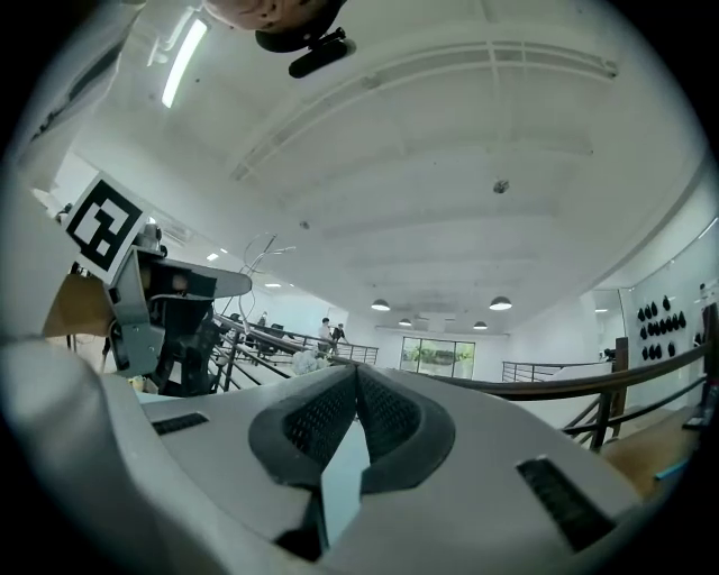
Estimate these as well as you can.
From this vantage point, how far off is the spot at 453,285, in feet?
about 16.1 feet

Report the depth value at the spot at 474,198. (in feet)
about 7.5 feet

What distance separates the spot at 263,175 from the spot at 453,285, in feet?
about 18.6 feet

Is the distance from the camera to the spot at 210,228 greater than the distance to the spot at 366,169? (yes/no)
yes

Work out which of the spot at 308,220 and the spot at 263,175 is closer to the camera.
the spot at 263,175

Please estimate how far the spot at 513,237 lies from the spot at 210,228. (in feet)
about 21.3 feet

At what distance from the camera does the spot at 513,237 appear, in feet?
about 8.8 feet

